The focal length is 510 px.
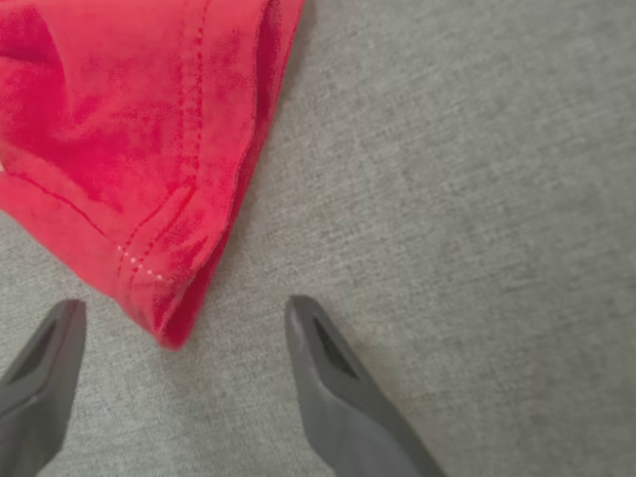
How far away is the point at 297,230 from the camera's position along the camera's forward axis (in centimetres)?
11.5

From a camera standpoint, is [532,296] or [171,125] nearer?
[532,296]

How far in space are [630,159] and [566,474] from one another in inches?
2.24

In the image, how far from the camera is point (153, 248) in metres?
0.119

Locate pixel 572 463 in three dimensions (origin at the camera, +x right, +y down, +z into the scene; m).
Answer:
(0.045, 0.040, 0.096)

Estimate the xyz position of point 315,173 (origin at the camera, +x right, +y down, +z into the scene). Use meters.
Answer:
(-0.001, -0.015, 0.118)

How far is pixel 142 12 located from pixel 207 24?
0.018 metres

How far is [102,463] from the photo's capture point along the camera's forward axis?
0.391ft

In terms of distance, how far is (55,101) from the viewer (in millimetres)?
136

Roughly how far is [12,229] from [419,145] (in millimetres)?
122

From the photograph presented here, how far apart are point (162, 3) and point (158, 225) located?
0.181 feet

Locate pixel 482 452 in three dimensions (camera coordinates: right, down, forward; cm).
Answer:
(3.1, 4.1, 9.9)

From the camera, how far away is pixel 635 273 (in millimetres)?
98

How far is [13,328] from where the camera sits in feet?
0.444

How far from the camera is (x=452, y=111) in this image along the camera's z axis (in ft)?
0.369

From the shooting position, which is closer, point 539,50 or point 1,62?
point 539,50

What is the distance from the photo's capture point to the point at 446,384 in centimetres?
10.2

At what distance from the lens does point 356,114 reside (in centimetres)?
11.8

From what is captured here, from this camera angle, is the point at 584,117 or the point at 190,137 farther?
the point at 190,137

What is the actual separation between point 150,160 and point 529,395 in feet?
0.331
